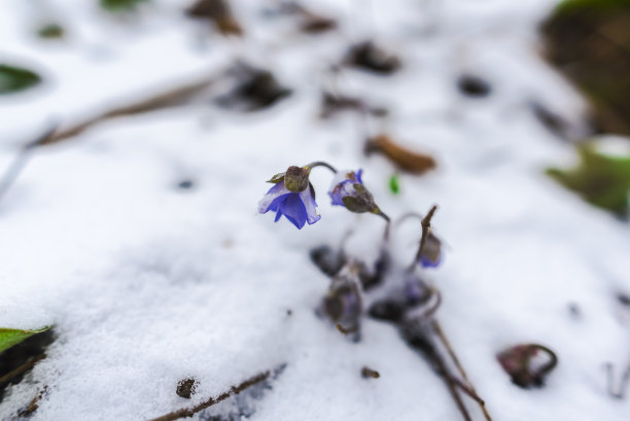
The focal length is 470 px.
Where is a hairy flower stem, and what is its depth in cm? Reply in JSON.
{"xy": [424, 235], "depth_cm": 12.5}
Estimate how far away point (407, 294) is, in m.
0.140
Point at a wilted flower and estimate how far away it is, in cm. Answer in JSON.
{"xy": [345, 302], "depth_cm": 13.2}
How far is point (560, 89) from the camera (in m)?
0.256
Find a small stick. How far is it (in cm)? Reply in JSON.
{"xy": [136, 108], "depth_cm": 20.7}
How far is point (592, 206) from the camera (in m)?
0.187
